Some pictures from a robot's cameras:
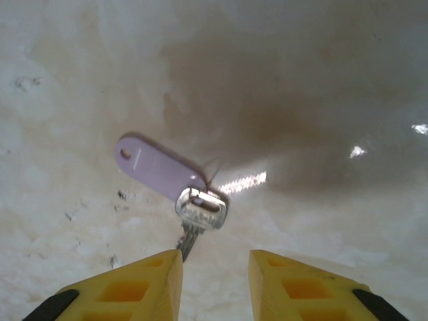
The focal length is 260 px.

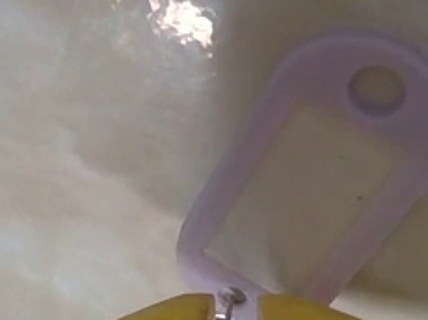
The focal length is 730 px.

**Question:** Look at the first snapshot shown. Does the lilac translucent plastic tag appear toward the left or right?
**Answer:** left

